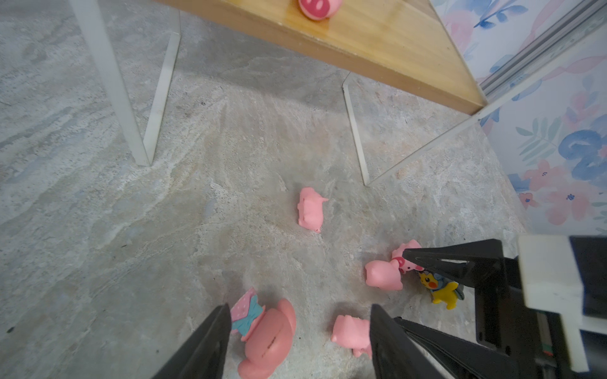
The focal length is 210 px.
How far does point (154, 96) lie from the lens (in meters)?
0.246

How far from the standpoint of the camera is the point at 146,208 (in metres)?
0.199

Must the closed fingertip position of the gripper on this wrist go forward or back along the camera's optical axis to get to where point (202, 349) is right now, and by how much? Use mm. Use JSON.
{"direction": "back", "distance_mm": 26}

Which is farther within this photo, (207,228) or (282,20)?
(207,228)

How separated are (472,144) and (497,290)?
1.472 feet

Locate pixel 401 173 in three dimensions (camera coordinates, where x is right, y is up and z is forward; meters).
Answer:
(0.179, 0.031, 0.369)

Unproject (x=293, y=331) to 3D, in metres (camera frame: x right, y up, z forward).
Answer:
(-0.005, -0.112, 0.183)

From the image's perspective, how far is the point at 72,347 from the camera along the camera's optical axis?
0.149m

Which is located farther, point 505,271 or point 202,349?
point 505,271

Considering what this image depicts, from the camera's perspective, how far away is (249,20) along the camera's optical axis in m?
0.112

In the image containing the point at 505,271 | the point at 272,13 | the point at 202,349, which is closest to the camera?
the point at 202,349

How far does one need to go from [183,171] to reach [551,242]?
0.950ft

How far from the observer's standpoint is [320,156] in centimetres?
31.0

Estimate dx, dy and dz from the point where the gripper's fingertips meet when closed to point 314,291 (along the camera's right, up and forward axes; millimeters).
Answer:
(17, -50, 135)

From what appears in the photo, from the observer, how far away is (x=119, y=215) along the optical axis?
0.621ft

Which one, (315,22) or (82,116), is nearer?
(315,22)

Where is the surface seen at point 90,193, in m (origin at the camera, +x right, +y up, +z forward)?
(-0.184, -0.001, 0.188)

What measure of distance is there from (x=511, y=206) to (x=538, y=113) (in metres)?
0.261

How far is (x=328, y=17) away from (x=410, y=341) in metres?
0.171

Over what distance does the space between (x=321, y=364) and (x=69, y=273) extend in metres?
0.226

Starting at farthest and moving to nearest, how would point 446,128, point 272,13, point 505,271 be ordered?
point 446,128 → point 505,271 → point 272,13

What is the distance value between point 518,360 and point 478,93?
7.94 inches

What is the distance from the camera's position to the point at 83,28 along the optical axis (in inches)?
4.19

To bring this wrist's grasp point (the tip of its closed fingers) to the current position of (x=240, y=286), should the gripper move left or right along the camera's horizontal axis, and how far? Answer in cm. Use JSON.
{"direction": "left", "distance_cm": 5.7}

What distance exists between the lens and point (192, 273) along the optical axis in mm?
193

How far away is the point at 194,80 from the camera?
0.276 metres

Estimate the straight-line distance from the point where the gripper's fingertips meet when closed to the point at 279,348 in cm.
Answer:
9.4
